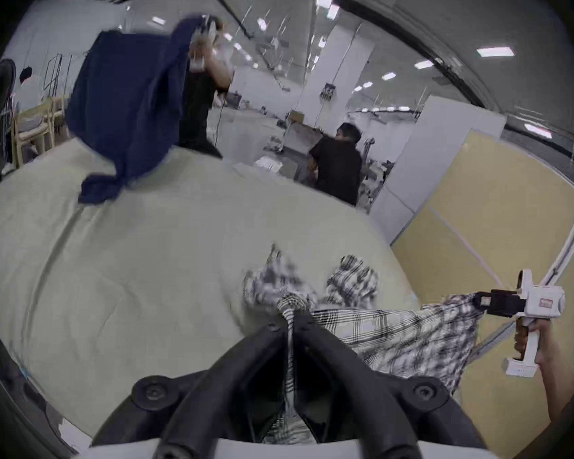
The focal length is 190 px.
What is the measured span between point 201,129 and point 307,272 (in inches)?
44.65

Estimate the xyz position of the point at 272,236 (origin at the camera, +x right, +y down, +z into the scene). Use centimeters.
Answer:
(-4.7, 2.3, 61.3)

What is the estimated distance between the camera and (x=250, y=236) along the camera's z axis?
57.5 cm

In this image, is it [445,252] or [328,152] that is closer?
[445,252]

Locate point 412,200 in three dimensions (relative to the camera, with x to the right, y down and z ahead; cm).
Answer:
(121.7, -28.6, 160.6)

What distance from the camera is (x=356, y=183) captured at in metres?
1.44

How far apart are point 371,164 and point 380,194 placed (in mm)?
2254

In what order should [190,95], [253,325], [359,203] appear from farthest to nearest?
1. [359,203]
2. [190,95]
3. [253,325]

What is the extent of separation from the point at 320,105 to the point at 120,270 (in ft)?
14.57

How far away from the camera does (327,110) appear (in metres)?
3.64

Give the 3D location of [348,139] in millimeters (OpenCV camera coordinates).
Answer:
(497, -727, 1386)

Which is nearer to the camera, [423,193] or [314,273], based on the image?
[314,273]

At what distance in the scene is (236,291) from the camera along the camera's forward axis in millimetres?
403

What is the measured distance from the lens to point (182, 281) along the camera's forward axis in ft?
1.19

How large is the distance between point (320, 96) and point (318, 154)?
3.14 meters

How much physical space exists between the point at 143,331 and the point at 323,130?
4496 mm

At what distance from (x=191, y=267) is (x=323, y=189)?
3.907ft

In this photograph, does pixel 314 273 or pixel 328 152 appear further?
pixel 328 152

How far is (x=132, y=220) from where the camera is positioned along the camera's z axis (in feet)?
1.38

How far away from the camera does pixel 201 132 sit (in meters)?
1.09

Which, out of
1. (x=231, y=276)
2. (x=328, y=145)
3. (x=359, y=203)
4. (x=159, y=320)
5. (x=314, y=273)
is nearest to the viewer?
(x=159, y=320)

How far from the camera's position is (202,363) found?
25.0 centimetres

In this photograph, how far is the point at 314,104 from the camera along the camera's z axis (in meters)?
3.59
